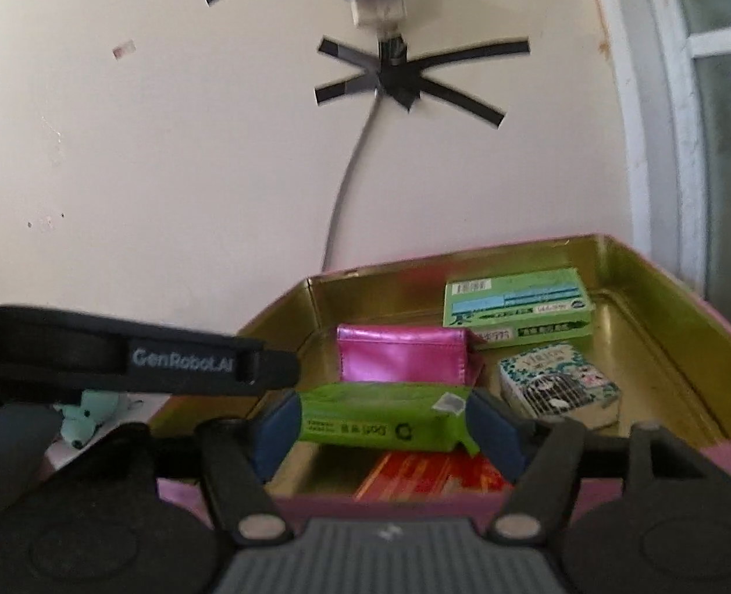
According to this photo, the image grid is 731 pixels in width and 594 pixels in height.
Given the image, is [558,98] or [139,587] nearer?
[139,587]

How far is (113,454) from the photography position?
0.242 feet

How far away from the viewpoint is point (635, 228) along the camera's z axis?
16.14 inches

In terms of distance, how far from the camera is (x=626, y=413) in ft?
0.667

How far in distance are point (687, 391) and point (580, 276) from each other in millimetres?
179

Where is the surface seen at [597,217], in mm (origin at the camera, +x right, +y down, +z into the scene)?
(253, -88, 418)

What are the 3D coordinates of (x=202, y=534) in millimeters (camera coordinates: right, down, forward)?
(-24, 34, 53)

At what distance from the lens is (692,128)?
308 mm

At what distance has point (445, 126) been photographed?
15.90 inches

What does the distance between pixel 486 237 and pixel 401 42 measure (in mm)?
222

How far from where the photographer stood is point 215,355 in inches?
4.33

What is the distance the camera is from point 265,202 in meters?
0.443

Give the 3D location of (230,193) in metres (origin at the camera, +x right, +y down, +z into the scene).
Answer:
(-0.147, -0.112, 0.442)

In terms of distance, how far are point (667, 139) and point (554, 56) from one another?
148 mm

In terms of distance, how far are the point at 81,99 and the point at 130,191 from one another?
0.145 metres

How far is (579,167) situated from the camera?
15.85 inches

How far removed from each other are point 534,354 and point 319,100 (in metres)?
0.317

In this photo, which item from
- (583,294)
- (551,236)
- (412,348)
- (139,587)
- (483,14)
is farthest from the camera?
(551,236)

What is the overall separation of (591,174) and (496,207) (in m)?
0.115

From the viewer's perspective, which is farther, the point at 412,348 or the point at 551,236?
the point at 551,236

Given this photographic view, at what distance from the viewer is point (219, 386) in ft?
0.366

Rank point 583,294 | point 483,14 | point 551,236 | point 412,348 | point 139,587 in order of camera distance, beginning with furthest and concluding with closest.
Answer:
point 551,236, point 483,14, point 583,294, point 412,348, point 139,587

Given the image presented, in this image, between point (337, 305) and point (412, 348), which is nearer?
point (412, 348)
